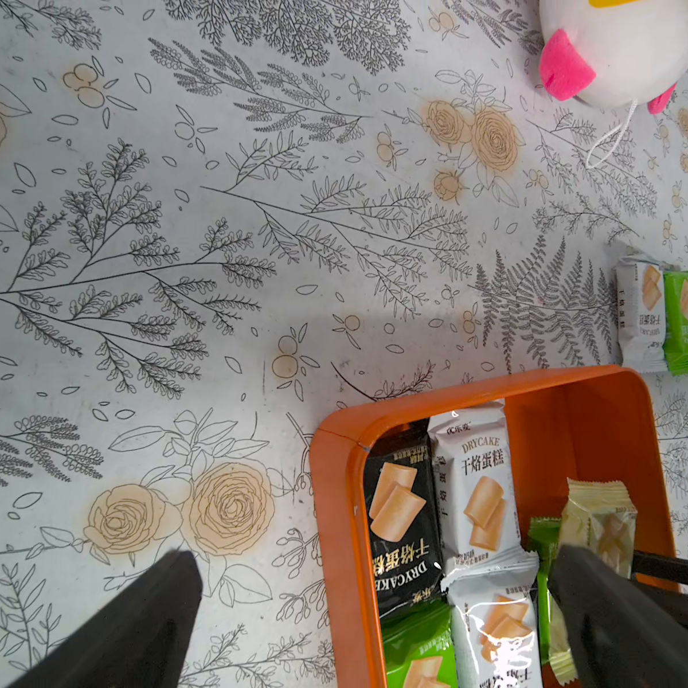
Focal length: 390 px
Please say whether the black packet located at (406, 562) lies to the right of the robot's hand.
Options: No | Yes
Yes
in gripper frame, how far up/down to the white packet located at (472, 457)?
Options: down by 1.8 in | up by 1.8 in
down by 1.8 in
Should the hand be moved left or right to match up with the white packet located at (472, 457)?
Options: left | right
right
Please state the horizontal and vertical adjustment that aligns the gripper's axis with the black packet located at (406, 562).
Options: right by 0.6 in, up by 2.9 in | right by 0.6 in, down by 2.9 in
right by 0.6 in, down by 2.9 in
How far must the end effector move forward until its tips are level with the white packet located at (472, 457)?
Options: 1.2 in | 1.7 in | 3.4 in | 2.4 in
3.4 in
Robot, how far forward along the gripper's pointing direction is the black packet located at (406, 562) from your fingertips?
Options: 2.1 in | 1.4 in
2.1 in
